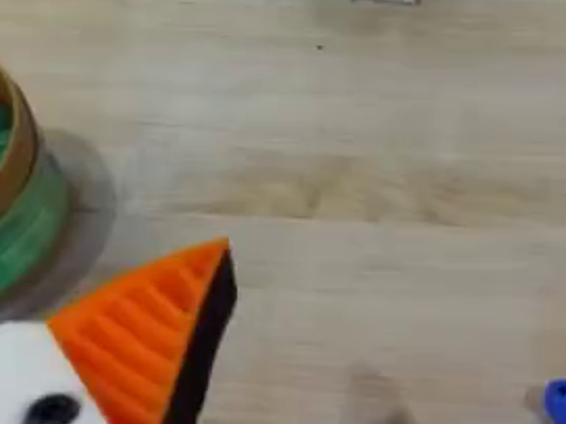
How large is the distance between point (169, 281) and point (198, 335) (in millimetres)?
16

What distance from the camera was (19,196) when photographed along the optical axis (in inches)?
16.09

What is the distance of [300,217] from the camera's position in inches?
18.18

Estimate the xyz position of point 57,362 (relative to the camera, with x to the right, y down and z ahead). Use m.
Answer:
(-0.038, 0.026, 0.136)

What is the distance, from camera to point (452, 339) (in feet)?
1.343

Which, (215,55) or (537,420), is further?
(215,55)

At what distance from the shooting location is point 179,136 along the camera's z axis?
0.506 meters

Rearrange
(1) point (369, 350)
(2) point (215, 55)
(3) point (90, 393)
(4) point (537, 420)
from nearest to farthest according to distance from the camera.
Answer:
(3) point (90, 393) < (4) point (537, 420) < (1) point (369, 350) < (2) point (215, 55)

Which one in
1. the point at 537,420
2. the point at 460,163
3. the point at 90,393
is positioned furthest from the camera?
the point at 460,163

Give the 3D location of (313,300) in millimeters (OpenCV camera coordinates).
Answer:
(18, 50, 435)

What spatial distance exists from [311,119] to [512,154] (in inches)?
5.17

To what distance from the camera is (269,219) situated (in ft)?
1.527

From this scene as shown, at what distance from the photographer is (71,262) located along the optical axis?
47.3 centimetres

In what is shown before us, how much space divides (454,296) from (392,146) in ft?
0.354

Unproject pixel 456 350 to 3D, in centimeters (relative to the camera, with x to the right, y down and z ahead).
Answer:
(9.4, 7.5, 40.6)

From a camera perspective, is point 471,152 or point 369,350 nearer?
point 369,350

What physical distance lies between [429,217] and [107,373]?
332mm

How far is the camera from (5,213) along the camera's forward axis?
403mm

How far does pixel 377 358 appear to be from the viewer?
0.412m

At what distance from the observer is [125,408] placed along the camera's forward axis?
129mm

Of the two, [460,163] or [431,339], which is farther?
[460,163]

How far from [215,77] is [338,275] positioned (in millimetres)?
171

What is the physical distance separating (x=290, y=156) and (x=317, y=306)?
104 millimetres
